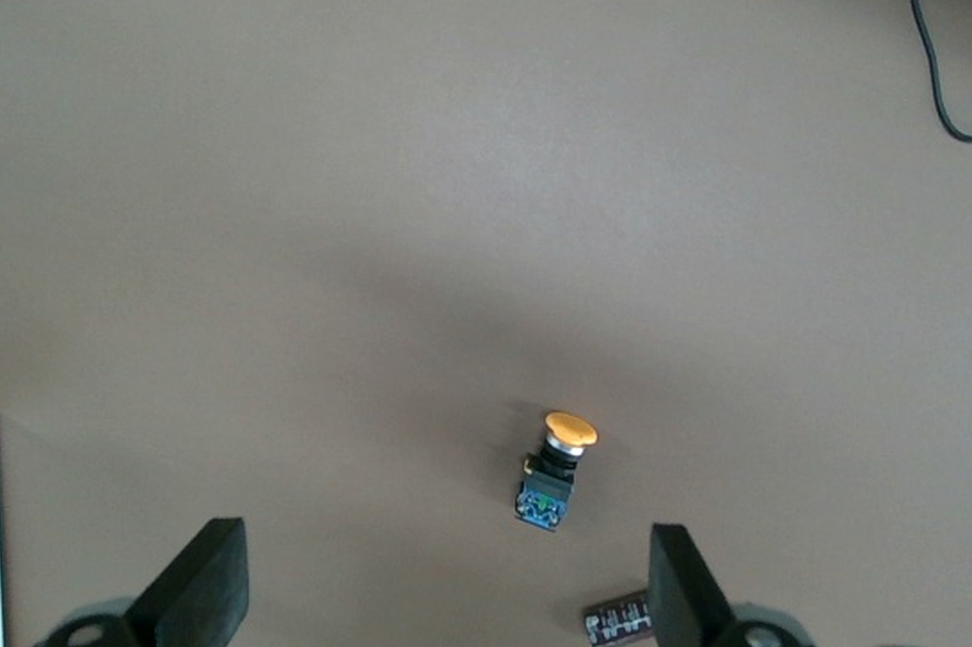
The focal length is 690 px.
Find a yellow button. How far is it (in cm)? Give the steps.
Position in the image: (569, 429)
Edge pixels: (545, 418), (594, 442)
Span in pixels = sqrt((594 - 545)^2 + (442 - 418)^2) = 55 px
Physical span: about 3.9 cm
Depth = focal length * physical span / span in pixels = 690 * 3.9 / 55 = 48.9 cm
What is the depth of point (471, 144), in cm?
50.0
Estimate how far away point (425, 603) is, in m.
0.539
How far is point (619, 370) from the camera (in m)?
0.509
